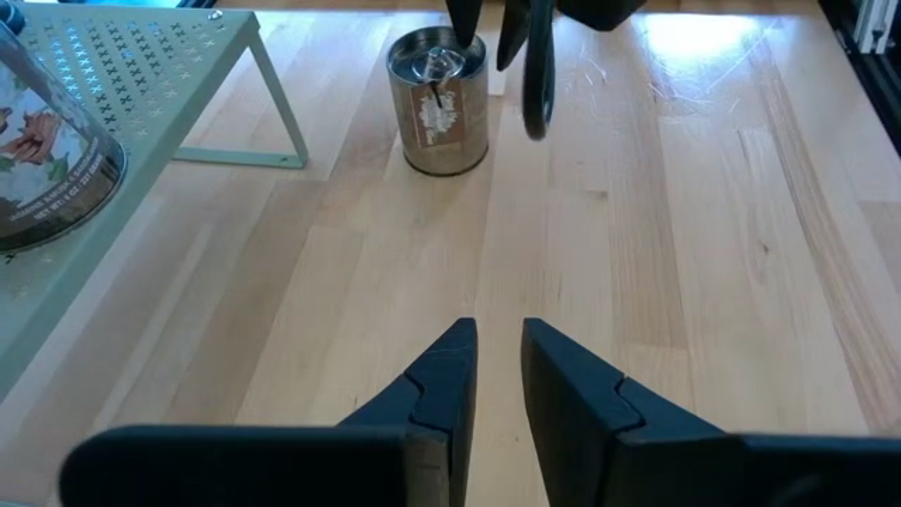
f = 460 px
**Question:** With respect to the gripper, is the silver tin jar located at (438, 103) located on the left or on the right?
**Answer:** left

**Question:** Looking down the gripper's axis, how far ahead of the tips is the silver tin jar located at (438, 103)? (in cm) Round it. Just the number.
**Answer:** 24

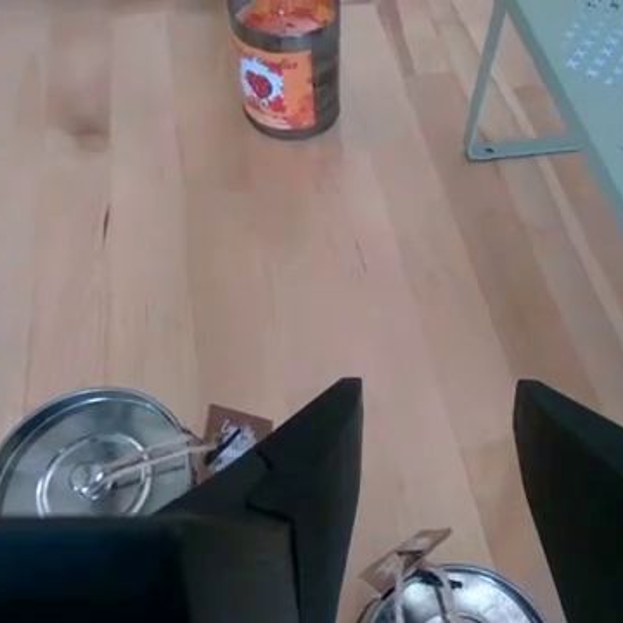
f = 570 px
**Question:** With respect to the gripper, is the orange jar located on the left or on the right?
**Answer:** left

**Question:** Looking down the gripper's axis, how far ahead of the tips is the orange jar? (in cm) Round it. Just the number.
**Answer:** 32

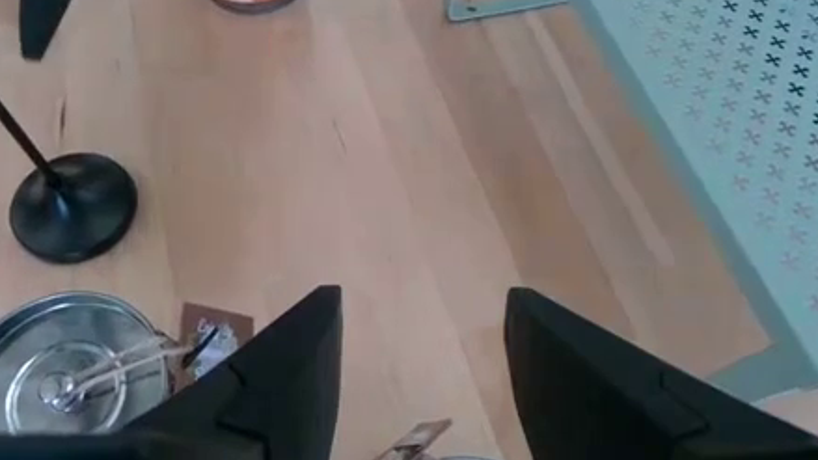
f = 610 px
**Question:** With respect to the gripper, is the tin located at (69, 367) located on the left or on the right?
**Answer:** left

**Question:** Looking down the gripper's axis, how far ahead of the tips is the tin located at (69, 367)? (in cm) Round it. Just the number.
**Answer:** 9

